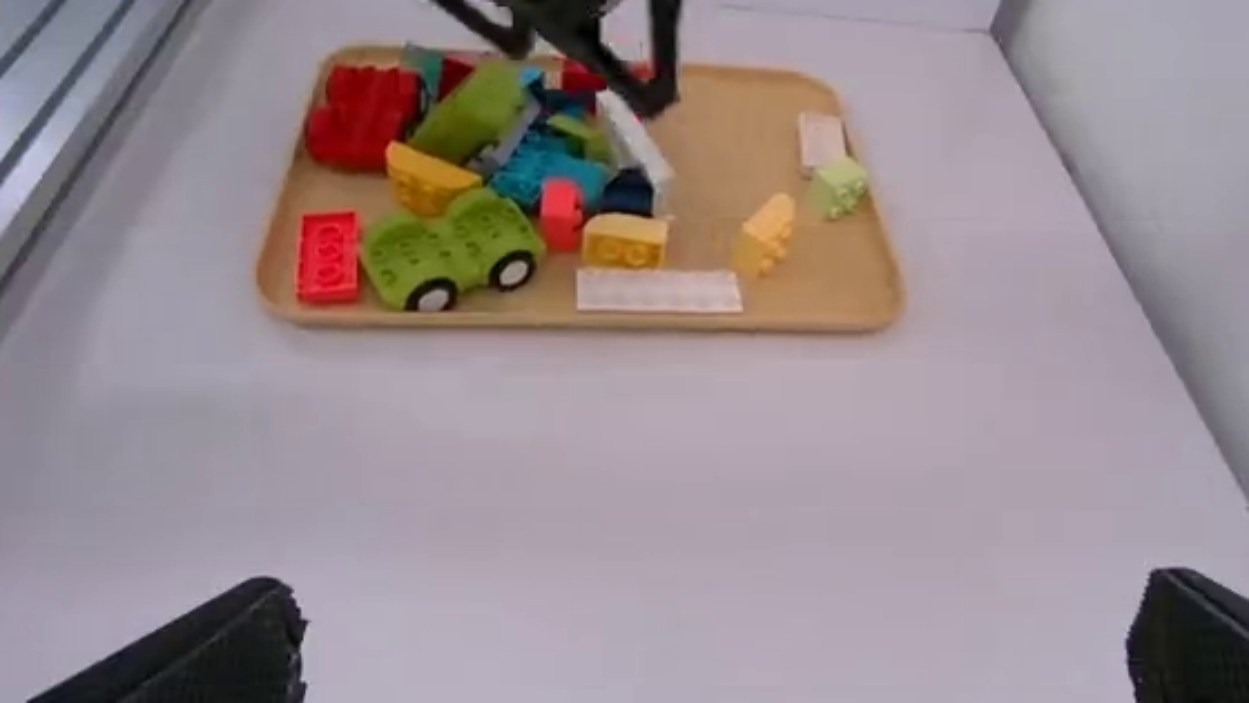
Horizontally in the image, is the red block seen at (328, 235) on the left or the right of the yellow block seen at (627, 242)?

Left.

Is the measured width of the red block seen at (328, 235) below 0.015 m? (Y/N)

N.

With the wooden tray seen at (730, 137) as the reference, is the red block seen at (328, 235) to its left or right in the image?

Left.

